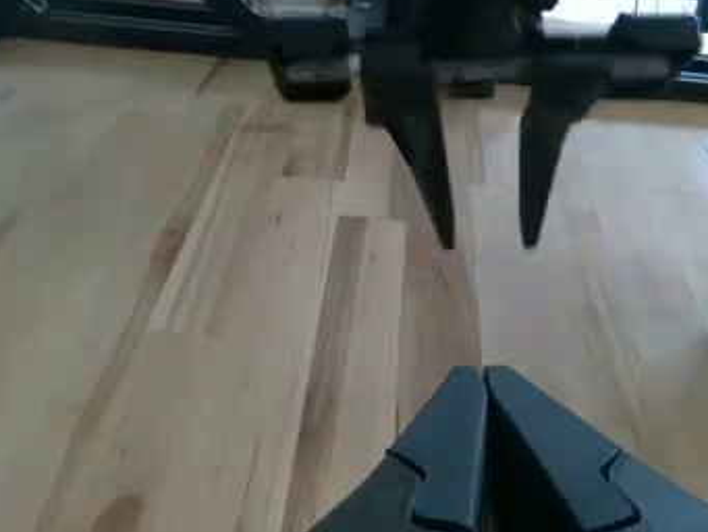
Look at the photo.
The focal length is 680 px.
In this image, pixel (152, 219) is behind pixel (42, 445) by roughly 12.8 cm.
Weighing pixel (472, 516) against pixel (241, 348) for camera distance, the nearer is pixel (472, 516).
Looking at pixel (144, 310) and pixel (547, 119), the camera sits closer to pixel (547, 119).
